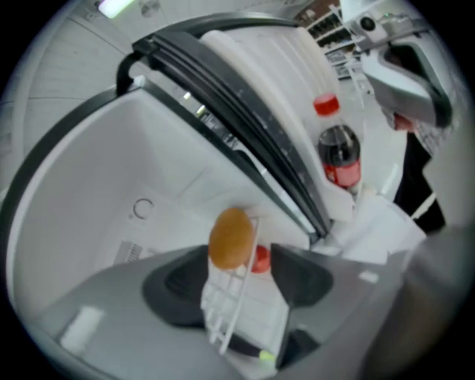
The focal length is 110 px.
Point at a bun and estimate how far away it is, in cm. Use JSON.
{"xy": [231, 237], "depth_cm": 13.8}
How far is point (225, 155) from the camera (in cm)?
11.8
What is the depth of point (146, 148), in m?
0.12
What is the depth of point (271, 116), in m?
0.09
